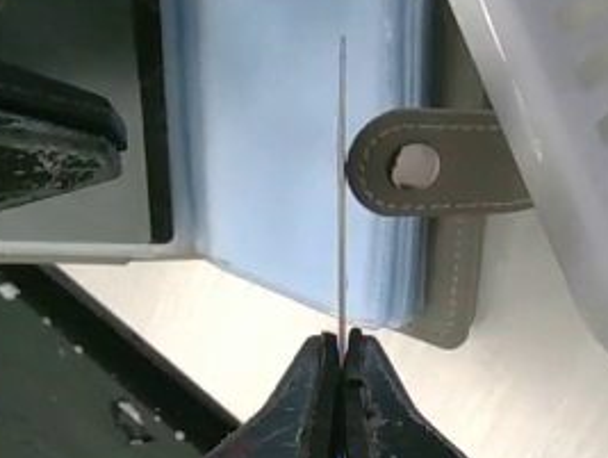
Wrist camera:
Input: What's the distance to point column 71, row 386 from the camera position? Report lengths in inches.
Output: Roughly 13 inches
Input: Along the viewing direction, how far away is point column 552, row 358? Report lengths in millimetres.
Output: Roughly 198 millimetres
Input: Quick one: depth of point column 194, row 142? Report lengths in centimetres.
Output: Roughly 23 centimetres
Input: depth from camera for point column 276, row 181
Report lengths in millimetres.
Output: Roughly 212 millimetres
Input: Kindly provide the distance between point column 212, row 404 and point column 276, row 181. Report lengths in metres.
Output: Roughly 0.10 metres
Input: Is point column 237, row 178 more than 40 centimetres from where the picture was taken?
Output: No
